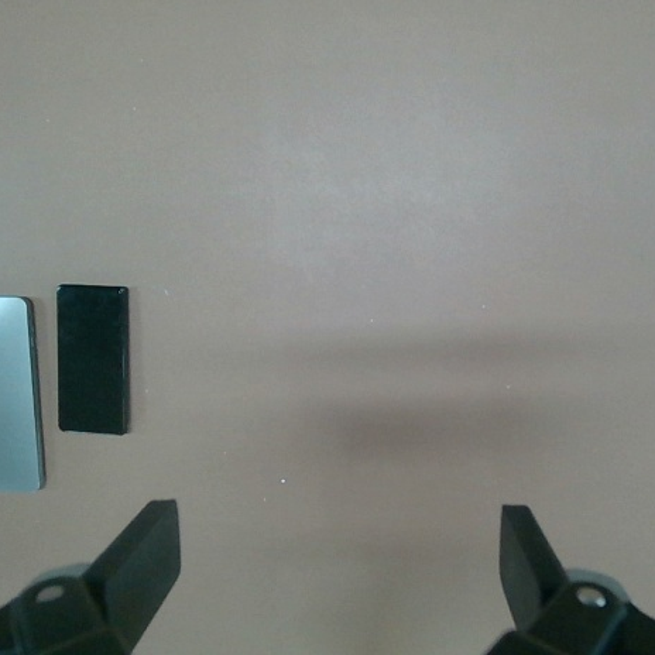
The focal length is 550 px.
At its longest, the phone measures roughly 0.156 m.
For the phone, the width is 0.075 m.
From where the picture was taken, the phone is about 0.565 m away.
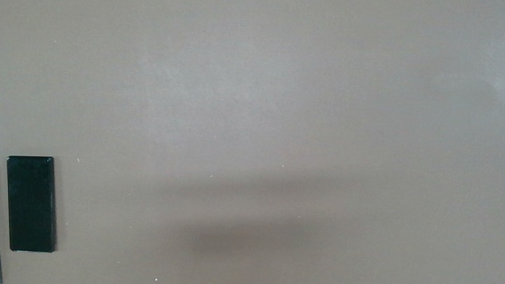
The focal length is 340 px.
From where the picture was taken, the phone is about 0.548 m away.
